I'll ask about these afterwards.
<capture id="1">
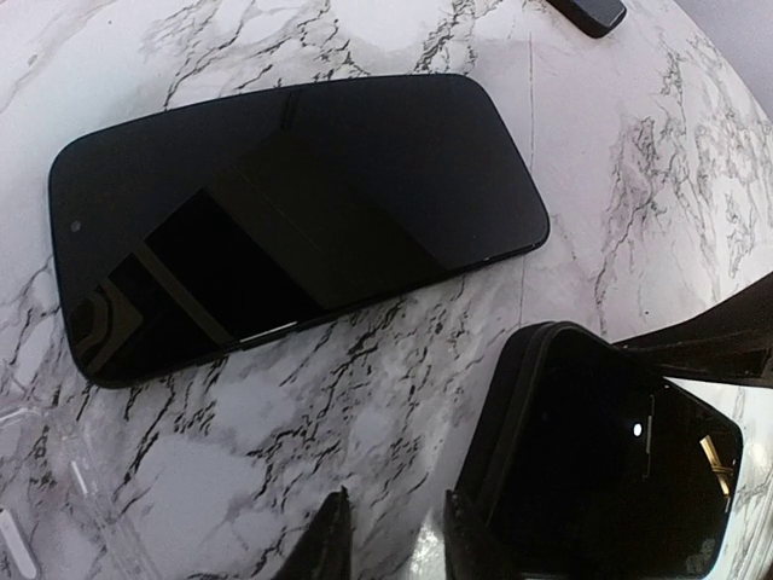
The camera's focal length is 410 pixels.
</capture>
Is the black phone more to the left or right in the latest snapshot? left
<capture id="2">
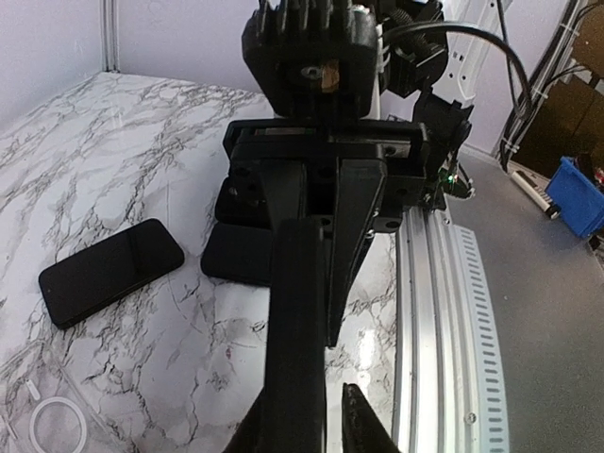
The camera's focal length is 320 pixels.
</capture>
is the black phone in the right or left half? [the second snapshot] left
